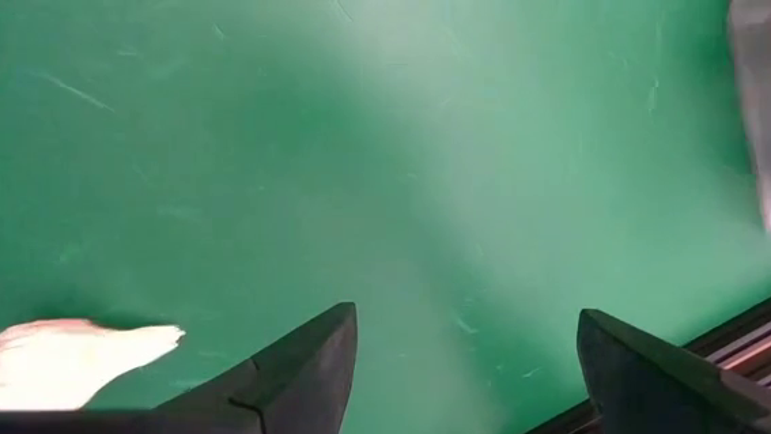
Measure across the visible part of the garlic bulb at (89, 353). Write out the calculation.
Real size ≈ 3.5 cm
Opposite edges: (89, 321), (89, 400)
Apparent size = 400 - 321 = 79 px
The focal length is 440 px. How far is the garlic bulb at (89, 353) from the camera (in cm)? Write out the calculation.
Depth = focal length · real size / apparent size = 440 · 3.5 / 79 = 19.5 cm
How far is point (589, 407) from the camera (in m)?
0.31
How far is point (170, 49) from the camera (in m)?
0.18
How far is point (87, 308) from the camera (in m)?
0.21
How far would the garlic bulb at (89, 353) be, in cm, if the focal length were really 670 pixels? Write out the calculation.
Depth = focal length · real size / apparent size = 670 · 3.5 / 79 = 29.7 cm
